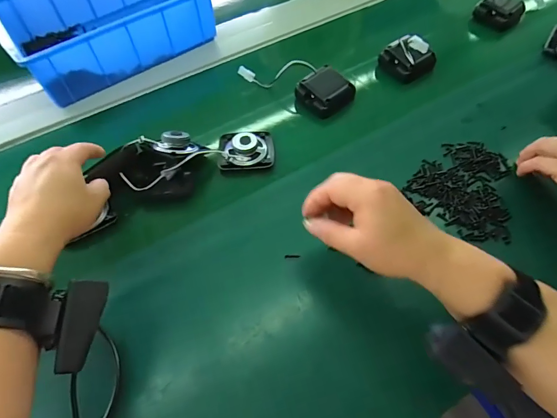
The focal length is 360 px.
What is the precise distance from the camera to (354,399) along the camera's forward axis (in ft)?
1.226

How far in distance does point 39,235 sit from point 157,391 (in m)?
0.189

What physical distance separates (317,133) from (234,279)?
0.238 m

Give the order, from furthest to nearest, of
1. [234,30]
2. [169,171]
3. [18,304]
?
[234,30] → [169,171] → [18,304]

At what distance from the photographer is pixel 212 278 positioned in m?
0.420

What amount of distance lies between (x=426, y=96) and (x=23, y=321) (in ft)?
1.836

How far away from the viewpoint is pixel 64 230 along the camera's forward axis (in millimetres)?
298

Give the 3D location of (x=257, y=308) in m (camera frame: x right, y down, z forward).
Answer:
(-0.023, 0.114, 0.416)

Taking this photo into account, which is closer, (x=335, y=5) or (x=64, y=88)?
(x=64, y=88)

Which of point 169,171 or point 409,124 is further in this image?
point 409,124

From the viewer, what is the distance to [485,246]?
1.337 feet

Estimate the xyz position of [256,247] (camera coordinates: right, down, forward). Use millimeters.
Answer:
(-27, 45, 434)

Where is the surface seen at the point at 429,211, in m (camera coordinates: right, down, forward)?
(0.177, 0.003, 0.428)

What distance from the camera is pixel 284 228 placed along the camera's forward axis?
435mm

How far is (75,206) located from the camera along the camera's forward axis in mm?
307

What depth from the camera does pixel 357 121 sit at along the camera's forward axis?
524 mm

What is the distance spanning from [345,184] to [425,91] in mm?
348

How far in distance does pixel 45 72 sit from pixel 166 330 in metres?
0.378

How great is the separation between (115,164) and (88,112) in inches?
7.55

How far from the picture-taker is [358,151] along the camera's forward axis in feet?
1.615

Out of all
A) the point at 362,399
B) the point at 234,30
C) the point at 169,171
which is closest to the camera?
the point at 362,399

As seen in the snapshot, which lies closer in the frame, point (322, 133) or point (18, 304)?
point (18, 304)

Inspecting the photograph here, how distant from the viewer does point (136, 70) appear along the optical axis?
1.850 feet
